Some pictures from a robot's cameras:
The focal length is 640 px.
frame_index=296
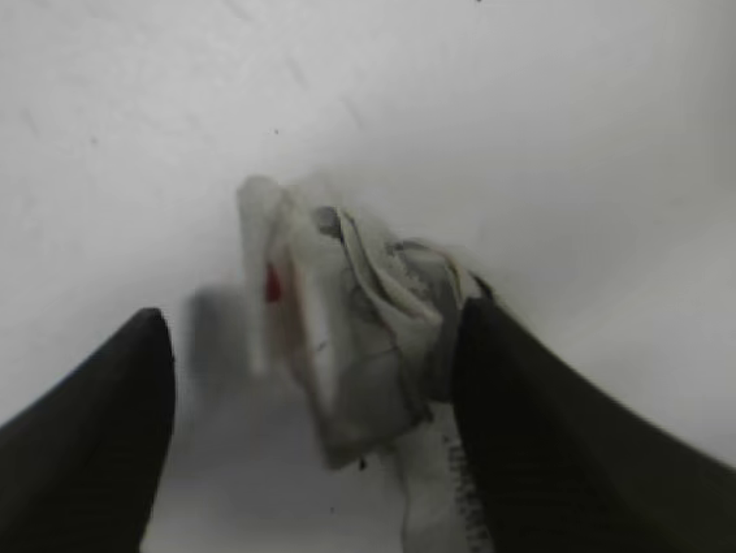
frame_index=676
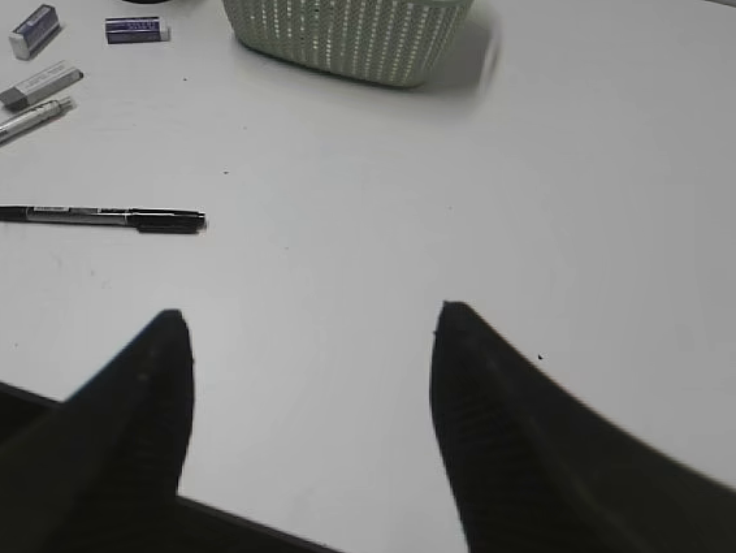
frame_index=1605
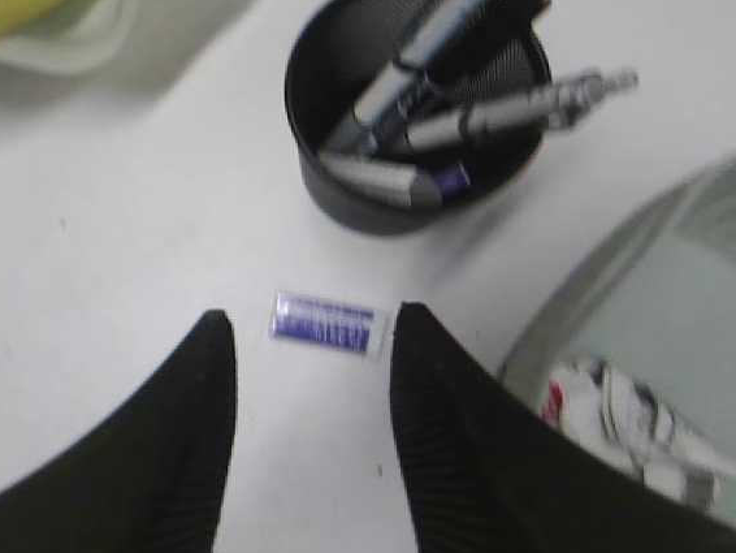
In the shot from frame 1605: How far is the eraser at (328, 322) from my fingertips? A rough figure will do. 159 mm
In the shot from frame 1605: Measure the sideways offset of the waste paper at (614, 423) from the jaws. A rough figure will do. Right 115 mm
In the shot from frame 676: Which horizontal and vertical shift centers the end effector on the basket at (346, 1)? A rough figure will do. Right 28 mm, up 29 mm
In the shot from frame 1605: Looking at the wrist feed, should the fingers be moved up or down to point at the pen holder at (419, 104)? Up
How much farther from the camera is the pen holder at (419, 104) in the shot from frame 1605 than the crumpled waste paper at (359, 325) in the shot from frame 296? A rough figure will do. 101 mm
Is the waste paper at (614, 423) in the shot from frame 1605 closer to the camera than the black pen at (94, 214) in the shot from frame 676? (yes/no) Yes
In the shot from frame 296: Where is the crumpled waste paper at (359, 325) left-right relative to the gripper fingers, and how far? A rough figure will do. Right 8 mm
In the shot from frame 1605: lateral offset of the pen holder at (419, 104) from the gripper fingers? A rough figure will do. Right 38 mm
